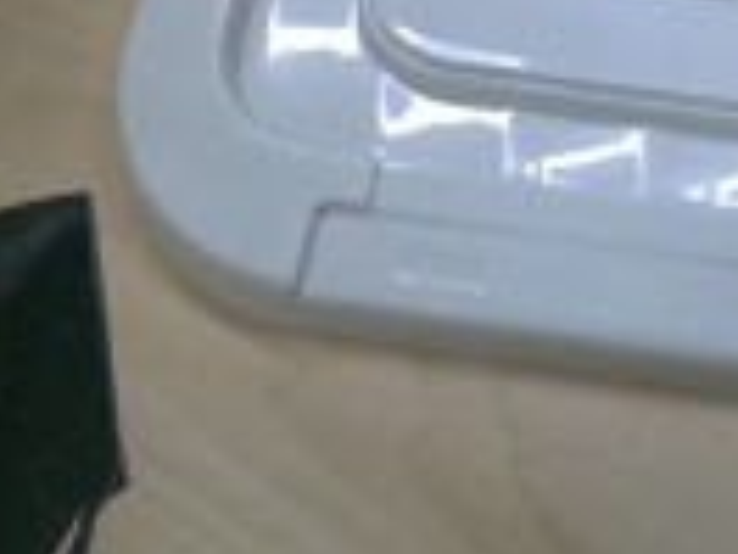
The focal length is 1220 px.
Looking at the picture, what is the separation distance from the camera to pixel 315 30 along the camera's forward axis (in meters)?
0.194

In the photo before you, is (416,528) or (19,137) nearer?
(416,528)

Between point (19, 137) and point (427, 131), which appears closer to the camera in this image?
point (427, 131)

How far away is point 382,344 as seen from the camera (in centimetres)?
18.4

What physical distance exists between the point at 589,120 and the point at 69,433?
0.387 ft

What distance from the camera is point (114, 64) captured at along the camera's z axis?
209mm

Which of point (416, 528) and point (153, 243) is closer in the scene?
point (416, 528)

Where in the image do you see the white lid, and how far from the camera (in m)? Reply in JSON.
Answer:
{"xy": [701, 53], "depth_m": 0.183}

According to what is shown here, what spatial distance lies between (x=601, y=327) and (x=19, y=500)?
4.19 inches

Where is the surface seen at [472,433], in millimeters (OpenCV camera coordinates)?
(15, 22, 178)

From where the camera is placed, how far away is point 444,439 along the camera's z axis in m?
0.178

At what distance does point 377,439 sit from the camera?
0.179m

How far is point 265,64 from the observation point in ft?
0.636

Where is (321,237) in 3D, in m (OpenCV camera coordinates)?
(-0.006, -0.006, 0.181)

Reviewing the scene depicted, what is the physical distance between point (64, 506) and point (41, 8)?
5.90 inches

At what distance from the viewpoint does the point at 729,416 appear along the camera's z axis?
172 mm

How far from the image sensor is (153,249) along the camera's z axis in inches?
7.71
